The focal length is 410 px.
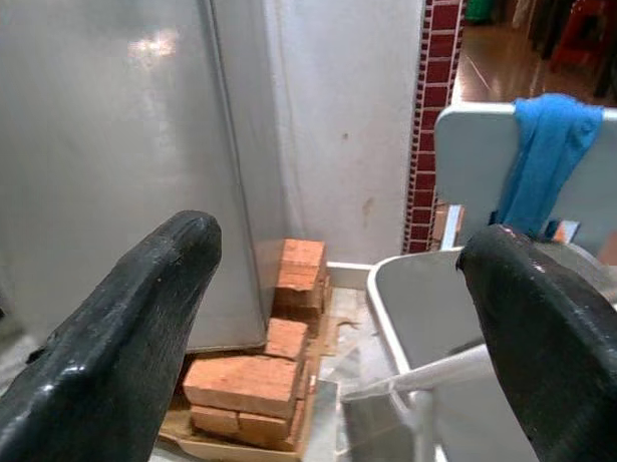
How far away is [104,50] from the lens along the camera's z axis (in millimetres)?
479

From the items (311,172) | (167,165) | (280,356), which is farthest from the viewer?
(311,172)

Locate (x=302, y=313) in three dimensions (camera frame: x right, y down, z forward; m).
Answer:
(-0.015, 0.206, 1.027)

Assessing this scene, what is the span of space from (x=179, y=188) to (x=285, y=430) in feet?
1.65

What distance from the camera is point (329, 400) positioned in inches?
36.48

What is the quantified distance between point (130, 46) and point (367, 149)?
617 mm

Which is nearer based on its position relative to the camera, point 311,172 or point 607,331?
point 607,331

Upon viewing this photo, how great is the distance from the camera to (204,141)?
54.1 centimetres

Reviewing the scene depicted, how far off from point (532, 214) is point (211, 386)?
0.63m

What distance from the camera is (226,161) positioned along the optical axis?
1.859 ft

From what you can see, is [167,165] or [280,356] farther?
[280,356]

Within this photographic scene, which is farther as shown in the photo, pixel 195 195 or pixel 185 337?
pixel 195 195

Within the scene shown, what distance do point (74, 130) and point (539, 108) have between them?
632mm

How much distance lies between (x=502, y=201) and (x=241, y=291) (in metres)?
0.47

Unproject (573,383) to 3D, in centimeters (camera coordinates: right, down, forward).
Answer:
(4.2, 2.4, 6.5)

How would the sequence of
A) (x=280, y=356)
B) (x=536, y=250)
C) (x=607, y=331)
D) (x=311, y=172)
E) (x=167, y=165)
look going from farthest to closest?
1. (x=311, y=172)
2. (x=280, y=356)
3. (x=167, y=165)
4. (x=536, y=250)
5. (x=607, y=331)

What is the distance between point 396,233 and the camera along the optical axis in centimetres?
110.8

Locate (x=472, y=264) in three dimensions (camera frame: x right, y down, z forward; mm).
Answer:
(39, 8, 97)

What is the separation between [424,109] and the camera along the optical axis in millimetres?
876

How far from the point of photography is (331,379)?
0.98m

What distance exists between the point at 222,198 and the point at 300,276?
17.87 inches

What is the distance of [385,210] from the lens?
1072 millimetres

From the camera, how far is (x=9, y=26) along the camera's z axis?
0.47m
